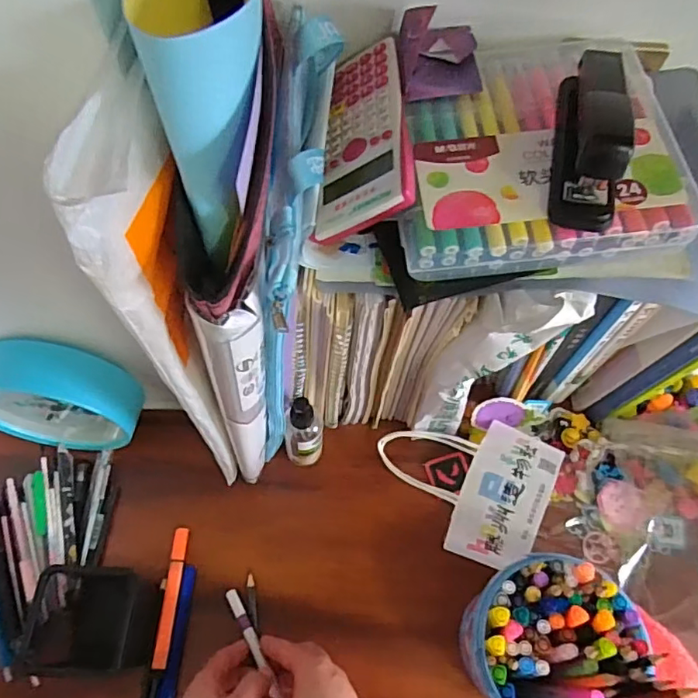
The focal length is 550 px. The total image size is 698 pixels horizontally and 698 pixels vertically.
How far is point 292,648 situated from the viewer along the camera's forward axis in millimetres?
468

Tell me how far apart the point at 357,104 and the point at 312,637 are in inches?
18.99

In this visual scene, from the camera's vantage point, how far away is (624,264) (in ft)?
1.22

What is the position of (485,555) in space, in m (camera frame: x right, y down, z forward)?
(0.134, 0.202, 0.536)

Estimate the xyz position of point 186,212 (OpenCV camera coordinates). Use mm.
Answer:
(-82, -69, 278)

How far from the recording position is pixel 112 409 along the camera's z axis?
1.752 ft

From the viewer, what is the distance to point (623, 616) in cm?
42.5

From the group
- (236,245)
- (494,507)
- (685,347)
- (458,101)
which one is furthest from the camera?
(494,507)

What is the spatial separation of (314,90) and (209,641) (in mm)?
496

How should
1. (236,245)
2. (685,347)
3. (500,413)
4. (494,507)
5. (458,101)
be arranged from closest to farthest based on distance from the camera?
1. (236,245)
2. (458,101)
3. (685,347)
4. (494,507)
5. (500,413)

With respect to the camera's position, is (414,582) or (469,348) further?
(414,582)

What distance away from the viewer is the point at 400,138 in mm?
366

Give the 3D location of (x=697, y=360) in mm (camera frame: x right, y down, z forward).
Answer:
(300, 10, 473)

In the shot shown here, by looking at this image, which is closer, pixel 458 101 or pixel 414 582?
pixel 458 101

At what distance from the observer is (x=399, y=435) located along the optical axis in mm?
596

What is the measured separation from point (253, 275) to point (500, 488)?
35.8 cm

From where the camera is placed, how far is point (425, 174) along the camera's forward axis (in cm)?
36.4

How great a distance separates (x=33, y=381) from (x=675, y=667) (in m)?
0.62

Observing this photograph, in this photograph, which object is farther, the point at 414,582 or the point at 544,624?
the point at 414,582

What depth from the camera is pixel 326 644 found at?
1.751 ft

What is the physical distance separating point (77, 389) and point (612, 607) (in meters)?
0.50

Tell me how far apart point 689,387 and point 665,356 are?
163 mm

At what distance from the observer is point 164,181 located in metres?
0.28
